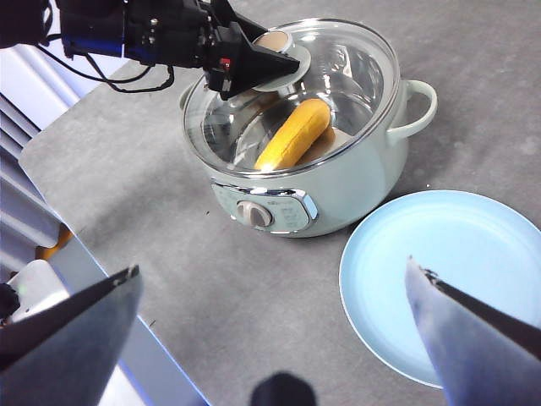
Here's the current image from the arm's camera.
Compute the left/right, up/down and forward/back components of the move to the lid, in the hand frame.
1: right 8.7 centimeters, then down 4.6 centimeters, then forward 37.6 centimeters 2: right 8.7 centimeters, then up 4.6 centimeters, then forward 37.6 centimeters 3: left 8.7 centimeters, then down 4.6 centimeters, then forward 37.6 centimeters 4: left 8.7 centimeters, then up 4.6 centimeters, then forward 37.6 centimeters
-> 2
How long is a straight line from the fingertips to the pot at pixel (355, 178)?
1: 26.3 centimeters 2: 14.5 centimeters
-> 1
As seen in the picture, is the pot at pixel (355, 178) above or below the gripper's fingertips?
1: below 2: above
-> 2
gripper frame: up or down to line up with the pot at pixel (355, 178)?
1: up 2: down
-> 2
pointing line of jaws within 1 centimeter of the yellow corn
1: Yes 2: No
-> 2
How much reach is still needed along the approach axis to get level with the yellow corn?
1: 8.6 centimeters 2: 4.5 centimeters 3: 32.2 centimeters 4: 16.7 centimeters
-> 3
